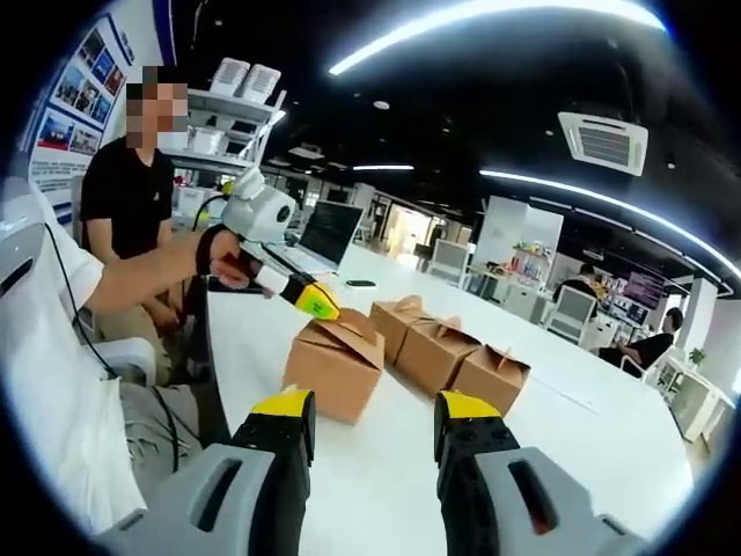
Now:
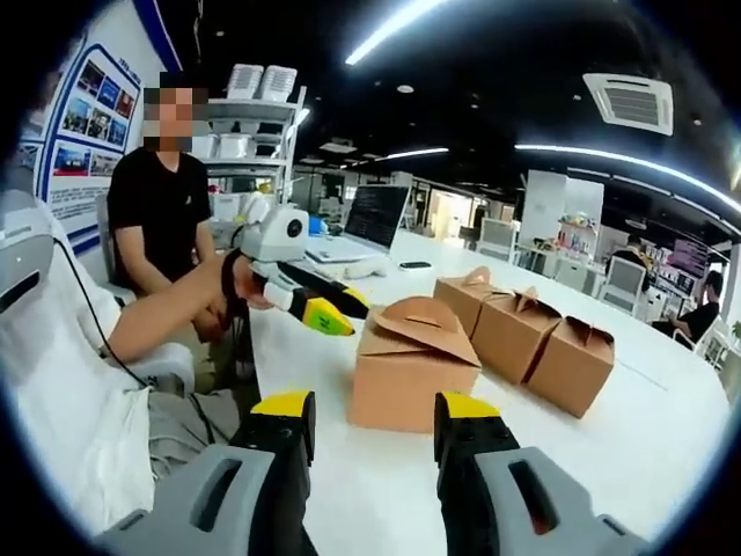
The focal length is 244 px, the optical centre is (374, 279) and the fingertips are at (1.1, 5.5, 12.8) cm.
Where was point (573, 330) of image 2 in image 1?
[489, 357]
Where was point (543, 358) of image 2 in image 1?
[458, 377]
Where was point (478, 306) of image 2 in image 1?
[405, 329]
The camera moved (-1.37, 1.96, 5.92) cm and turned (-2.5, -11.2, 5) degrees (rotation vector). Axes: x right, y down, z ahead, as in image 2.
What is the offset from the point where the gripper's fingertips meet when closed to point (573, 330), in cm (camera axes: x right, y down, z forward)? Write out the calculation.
Same point in image 1: (489, 357)
Lens distortion: too large to triangulate
Depth ≈ 23.0 cm
Right of the camera ≈ 25.6 cm
Down from the camera ≈ 6.6 cm
Offset = (right, down, depth) − fingertips = (25.6, 6.6, 23.0) − (1.1, 5.5, 12.8) = (24.5, 1.1, 10.2) cm
If I closed now, would that point be between the fingertips? no
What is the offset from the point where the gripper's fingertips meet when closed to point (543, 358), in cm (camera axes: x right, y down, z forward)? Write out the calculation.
Same point in image 1: (458, 377)
Lens distortion: too large to triangulate
Depth ≈ 22.8 cm
Right of the camera ≈ 20.2 cm
Down from the camera ≈ 9.4 cm
Offset = (right, down, depth) − fingertips = (20.2, 9.4, 22.8) − (1.1, 5.5, 12.8) = (19.1, 3.9, 10.0) cm
If I closed now, would that point be between the fingertips? no
